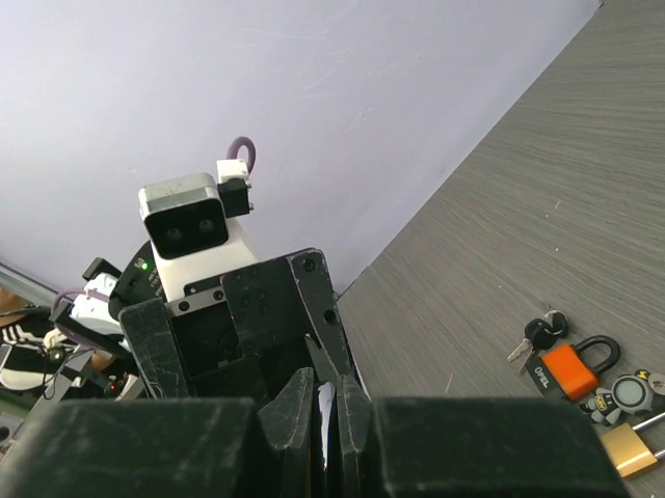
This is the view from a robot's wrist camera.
**What is the length of the orange padlock at its widest or tallest, whichever is longer?**
0.065 meters

